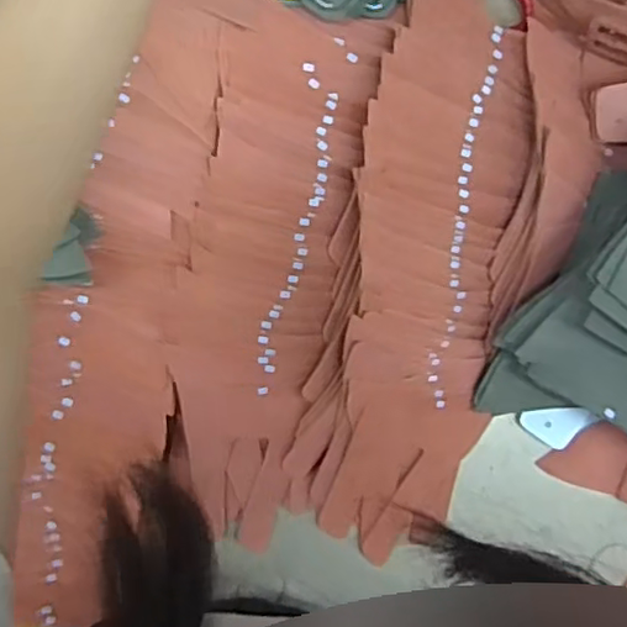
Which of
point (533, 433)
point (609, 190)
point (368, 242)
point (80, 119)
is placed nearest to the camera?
point (80, 119)

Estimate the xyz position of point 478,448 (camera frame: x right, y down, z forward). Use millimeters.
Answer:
(148, 121, 678)

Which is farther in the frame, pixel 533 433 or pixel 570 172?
pixel 533 433

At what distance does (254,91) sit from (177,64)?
0.217 ft

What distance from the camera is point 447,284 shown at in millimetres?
584

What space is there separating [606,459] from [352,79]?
411 millimetres

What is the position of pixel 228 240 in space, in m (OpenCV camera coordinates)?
(-0.067, -0.059, 0.570)

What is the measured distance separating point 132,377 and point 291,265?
159 mm

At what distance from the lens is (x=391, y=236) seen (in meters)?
0.555

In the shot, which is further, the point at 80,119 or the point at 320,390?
the point at 320,390

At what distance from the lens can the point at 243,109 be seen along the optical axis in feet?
1.868

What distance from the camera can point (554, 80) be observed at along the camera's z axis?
0.591 m

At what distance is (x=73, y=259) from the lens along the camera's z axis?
531 mm

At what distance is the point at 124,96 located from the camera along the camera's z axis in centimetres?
54.6

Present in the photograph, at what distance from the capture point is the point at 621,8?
556mm

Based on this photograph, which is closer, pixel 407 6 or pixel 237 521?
pixel 407 6

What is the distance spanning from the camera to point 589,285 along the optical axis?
21.37 inches

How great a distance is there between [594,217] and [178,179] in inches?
13.38

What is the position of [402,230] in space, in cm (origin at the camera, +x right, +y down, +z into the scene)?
(6.8, -6.5, 55.9)

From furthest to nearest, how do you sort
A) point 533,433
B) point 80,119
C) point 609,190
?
point 533,433 → point 609,190 → point 80,119

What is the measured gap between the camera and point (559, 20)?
60.7cm

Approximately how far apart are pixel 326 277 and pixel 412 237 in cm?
7.6

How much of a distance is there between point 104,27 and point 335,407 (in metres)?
0.380
